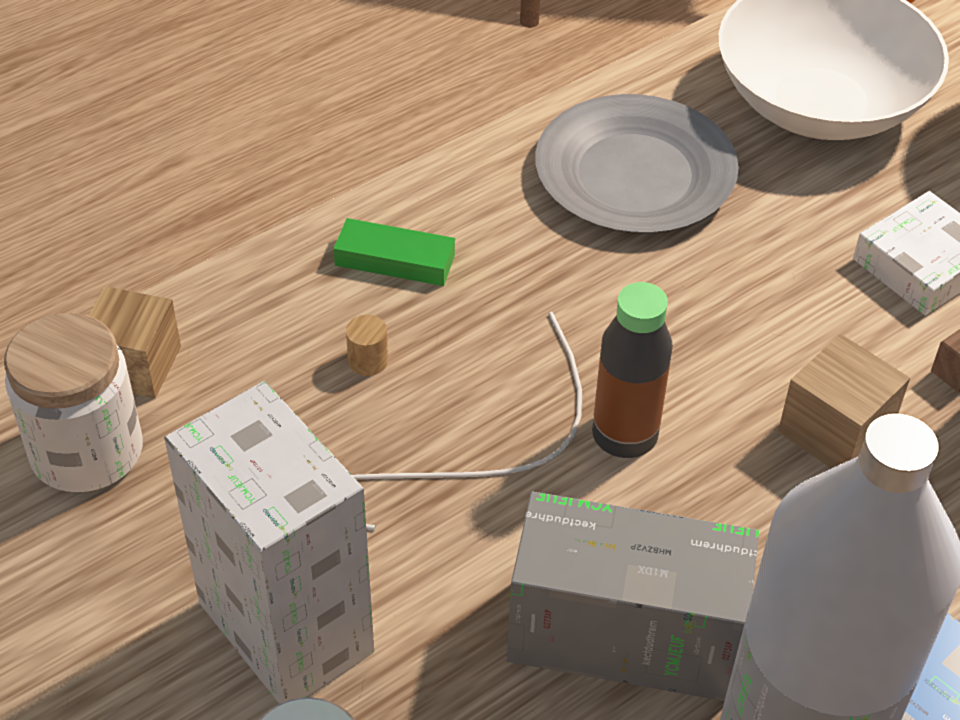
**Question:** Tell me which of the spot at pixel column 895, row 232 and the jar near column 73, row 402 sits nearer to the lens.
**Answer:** The jar near column 73, row 402 is closer.

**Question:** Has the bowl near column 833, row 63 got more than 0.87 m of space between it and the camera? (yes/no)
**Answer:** Yes

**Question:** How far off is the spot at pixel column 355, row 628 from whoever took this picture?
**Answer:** The depth is 0.943 m.

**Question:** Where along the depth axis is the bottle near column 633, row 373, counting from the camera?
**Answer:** 1.010 m from the camera.

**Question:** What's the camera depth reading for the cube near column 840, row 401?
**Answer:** Somewhere near 1.038 m.

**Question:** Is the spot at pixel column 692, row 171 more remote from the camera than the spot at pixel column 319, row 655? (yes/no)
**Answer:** Yes

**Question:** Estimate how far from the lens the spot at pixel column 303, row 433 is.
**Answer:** It's 0.874 m away.

